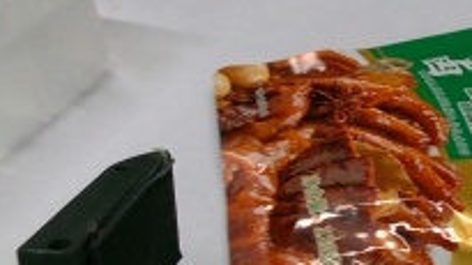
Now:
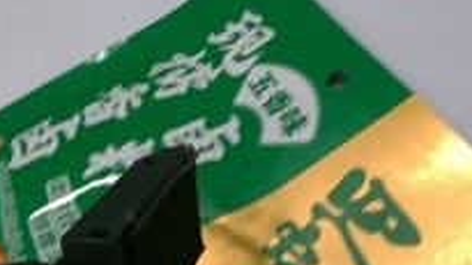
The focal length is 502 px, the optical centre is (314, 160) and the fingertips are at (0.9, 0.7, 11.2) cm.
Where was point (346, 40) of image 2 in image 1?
out of view
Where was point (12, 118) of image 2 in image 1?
[409, 50]
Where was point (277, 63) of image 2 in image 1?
out of view
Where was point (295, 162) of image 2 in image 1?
out of view
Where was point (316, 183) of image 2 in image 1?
out of view
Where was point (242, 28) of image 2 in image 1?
out of view
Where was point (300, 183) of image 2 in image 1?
out of view
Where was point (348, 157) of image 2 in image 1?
out of view
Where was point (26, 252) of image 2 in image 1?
[459, 121]
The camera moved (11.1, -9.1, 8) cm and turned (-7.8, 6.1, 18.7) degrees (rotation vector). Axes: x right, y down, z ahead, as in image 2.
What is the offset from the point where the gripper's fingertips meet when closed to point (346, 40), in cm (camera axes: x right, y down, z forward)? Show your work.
In image 1: out of view, so can't triangulate
Depth by eye ≈ 17.0 cm
Right of the camera = (x − centre x) × depth ÷ focal length = (346 − 314) × 17.0 ÷ 502 = 1.1 cm
Down from the camera = (y − centre y) × depth ÷ focal length = (40 − 160) × 17.0 ÷ 502 = -4.1 cm
From the fingertips = (right, down, depth) − fingertips = (1.1, -4.1, 17.0) − (0.9, 0.7, 11.2) = (0.2, -4.8, 5.8) cm
Between the fingers? no
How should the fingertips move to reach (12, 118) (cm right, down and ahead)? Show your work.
In image 1: (409, 50)
Lens distortion: small
With the camera's turn undone = (409, 50) rotated by (7.8, -6.1, -18.7) degrees = (306, -39)
Disparity in x = 306 − 12 = 294 px
Pixels from centre = 306 − 314 = -8 px
Depth = (focal length × move right − pixels from centre × move ahead) ÷ disparity = (502 × 11.1 − (-8) × 8) ÷ 294 = (5572.2 − (-64)) ÷ 294 = 5636.2 ÷ 294 = 19.2 cm
Right of the camera = (x − centre x) × depth ÷ focal length = (12 − 314) × 19.2 ÷ 502 = -11.6 cm
Down from the camera = (y − centre y) × depth ÷ focal length = (118 − 160) × 19.2 ÷ 502 = -1.6 cm
From the fingertips = (right, down, depth) − fingertips = (-11.6, -1.6, 19.2) − (0.9, 0.7, 11.2) = (-12.5, -2.3, 8.0) cm
Between the fingers? no
